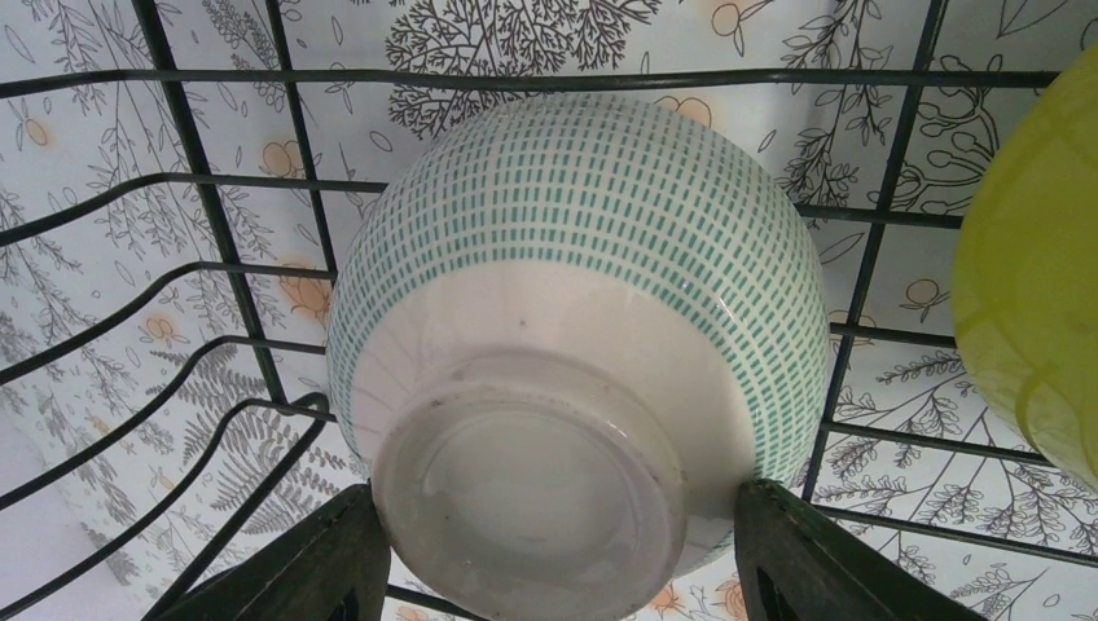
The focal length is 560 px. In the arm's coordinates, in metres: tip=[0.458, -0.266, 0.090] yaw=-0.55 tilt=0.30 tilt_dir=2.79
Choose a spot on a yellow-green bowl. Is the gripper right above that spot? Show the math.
Yellow-green bowl: at (1027, 251)
Going straight down, the gripper lands at: (561, 511)
Offset right in the image ≈ 0.067 m
Offset up in the image ≈ 0.040 m
Image right, in the arm's axes = (cos(yaw), sin(yaw)) = (cos(-0.55), sin(-0.55)) = (0.853, -0.523)
Image up, in the arm's axes = (-sin(yaw), cos(yaw)) = (0.523, 0.853)
Move = offset right × image right + offset up × image up = 0.067 × (0.853, -0.523) + 0.040 × (0.523, 0.853) = (0.078, -0.001) m
Target = tip + move = (0.458, -0.266) + (0.078, -0.001) = (0.536, -0.267) m
Distance to move = √(0.078² + (-0.001)²) = 0.078 m
Lined up (within 0.02 m)? 0.078 ≥ 0.02, so no
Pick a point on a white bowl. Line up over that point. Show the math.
White bowl: at (578, 343)
Going straight down, the gripper lands at: (561, 511)
Offset right in the image ≈ 0.002 m
Offset up in the image ≈ 0.031 m
Image right, in the arm's axes = (cos(yaw), sin(yaw)) = (cos(-0.55), sin(-0.55)) = (0.853, -0.523)
Image up, in the arm's axes = (-sin(yaw), cos(yaw)) = (0.523, 0.853)
Move = offset right × image right + offset up × image up = 0.002 × (0.853, -0.523) + 0.031 × (0.523, 0.853) = (0.018, 0.025) m
Target = tip + move = (0.458, -0.266) + (0.018, 0.025) = (0.476, -0.241) m
Distance to move = √(0.018² + 0.025²) = 0.031 m
Lined up before the move (within 0.02 m)? 0.031 ≥ 0.02, so no
